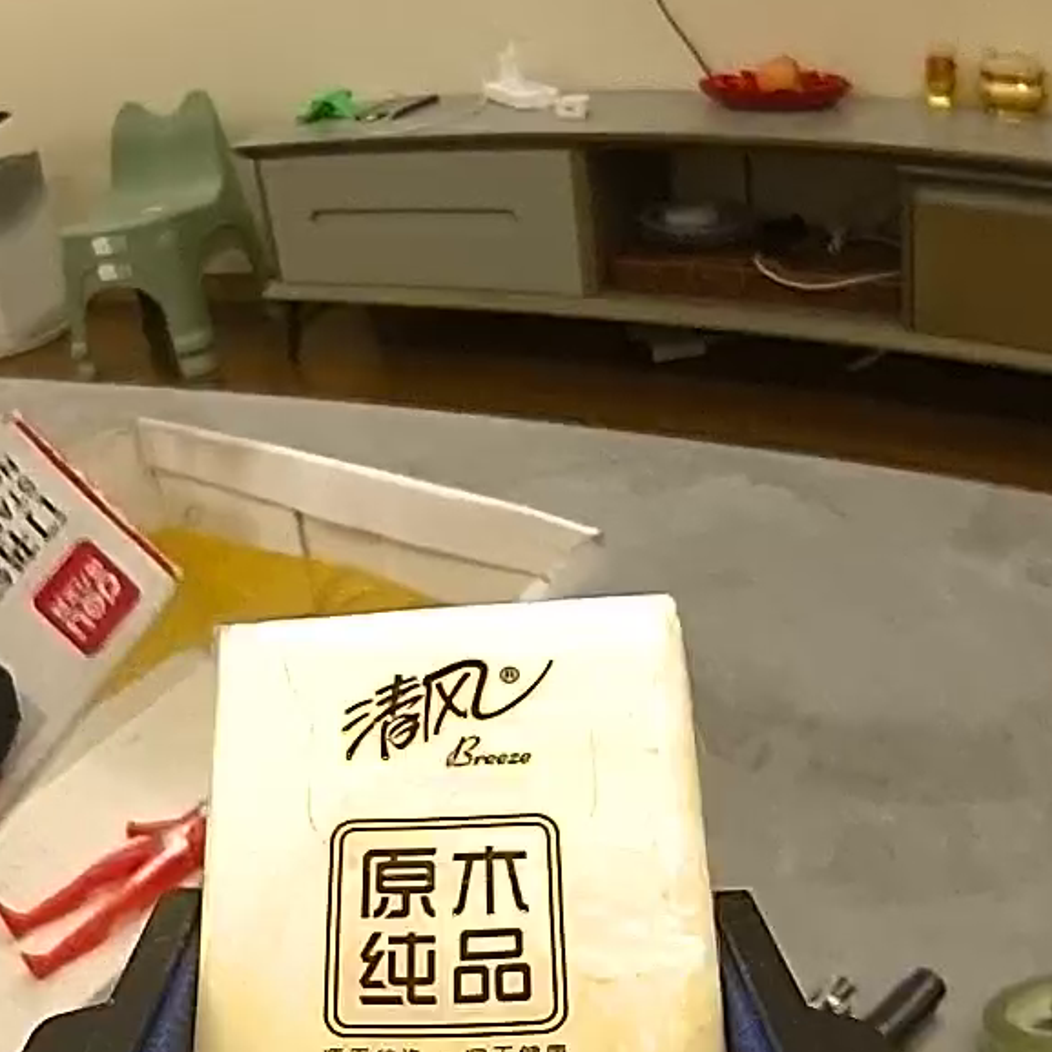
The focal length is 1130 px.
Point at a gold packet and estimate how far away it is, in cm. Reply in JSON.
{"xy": [456, 917], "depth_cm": 10.4}
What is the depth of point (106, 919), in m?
0.372
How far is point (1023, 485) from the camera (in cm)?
136.7
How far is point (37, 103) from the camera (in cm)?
233.8
